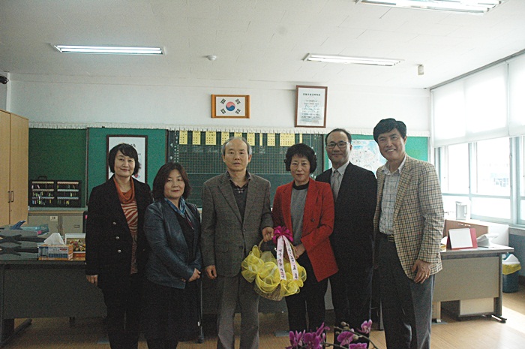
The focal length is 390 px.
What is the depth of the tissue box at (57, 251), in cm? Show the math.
Edges: (37, 252), (73, 252)
True size ≈ 30.0 cm
Apparent size = 73 - 37 = 36 px
Depth = focal length * true size / apparent size = 390 * 30.0 / 36 = 325.0 cm
